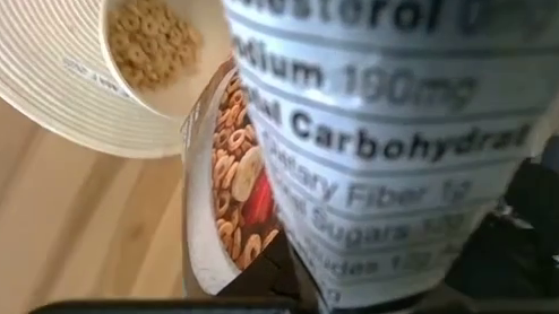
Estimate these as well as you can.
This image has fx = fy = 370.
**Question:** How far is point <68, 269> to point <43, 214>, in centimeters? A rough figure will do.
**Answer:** 6 cm

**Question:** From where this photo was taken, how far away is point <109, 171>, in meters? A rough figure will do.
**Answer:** 0.35 m

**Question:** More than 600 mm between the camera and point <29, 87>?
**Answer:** No

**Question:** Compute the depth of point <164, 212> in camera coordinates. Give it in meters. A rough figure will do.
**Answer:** 0.39 m

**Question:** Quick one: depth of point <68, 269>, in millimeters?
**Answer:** 337 mm

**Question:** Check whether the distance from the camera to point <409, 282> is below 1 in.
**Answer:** No

